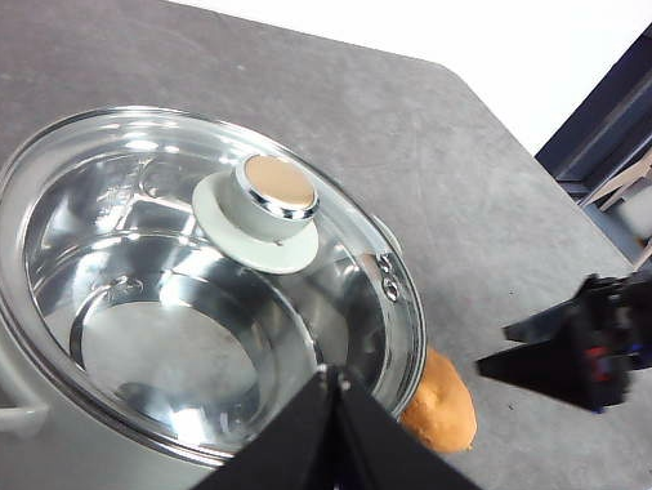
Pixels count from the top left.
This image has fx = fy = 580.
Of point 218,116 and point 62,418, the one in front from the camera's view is point 62,418.
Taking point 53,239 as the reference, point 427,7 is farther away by 714 mm.
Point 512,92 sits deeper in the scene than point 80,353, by 997 mm.
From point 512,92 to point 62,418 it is 1307 mm.
